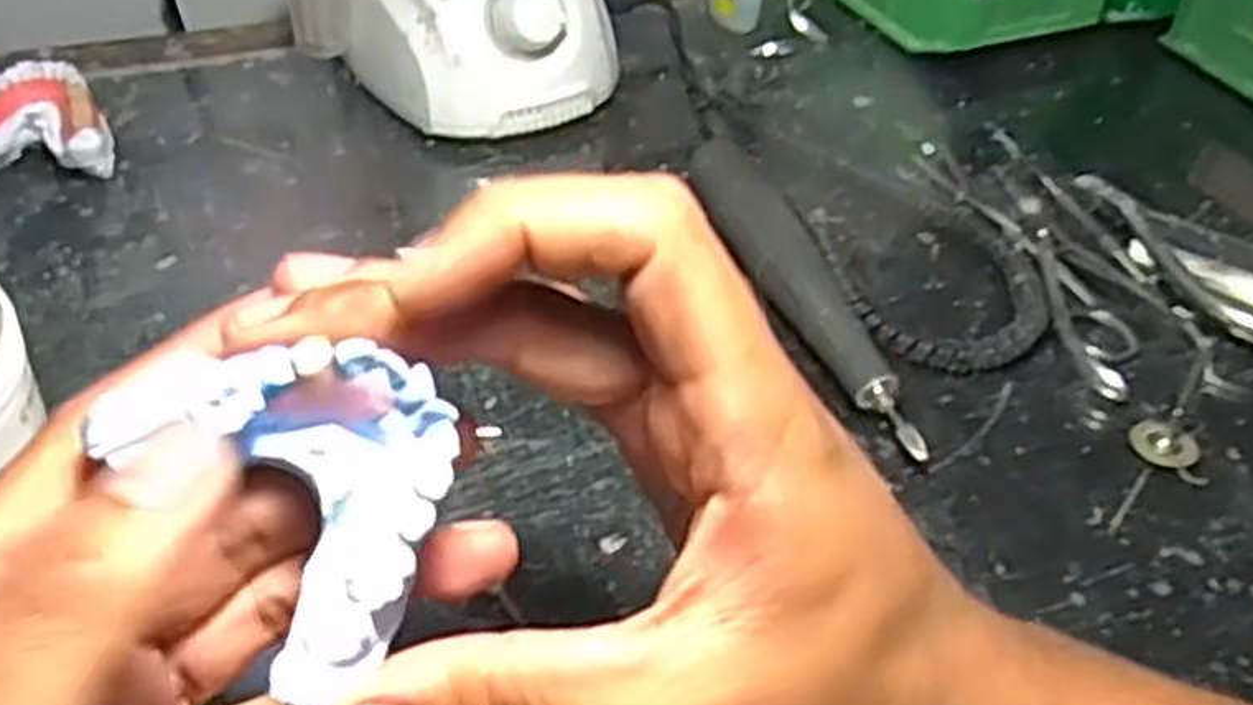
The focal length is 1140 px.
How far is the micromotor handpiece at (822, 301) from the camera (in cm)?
43.1
